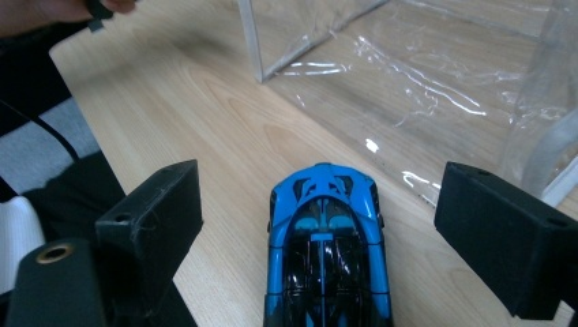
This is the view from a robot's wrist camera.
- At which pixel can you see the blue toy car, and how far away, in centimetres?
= 325,251, 15.0 cm
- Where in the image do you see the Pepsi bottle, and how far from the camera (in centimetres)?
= Not in view
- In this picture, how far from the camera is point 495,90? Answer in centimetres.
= 23.1
